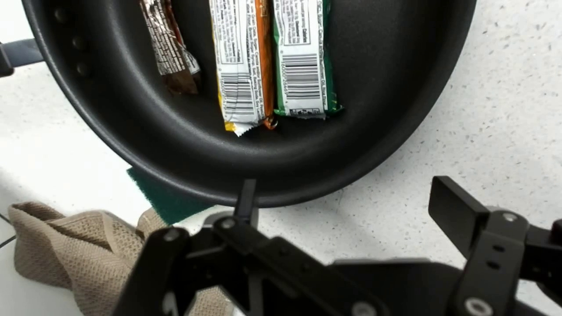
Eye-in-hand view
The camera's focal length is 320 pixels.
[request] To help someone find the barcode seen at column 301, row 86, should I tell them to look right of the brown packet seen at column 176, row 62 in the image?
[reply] yes
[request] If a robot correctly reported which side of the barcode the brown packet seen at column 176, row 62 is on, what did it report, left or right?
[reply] left
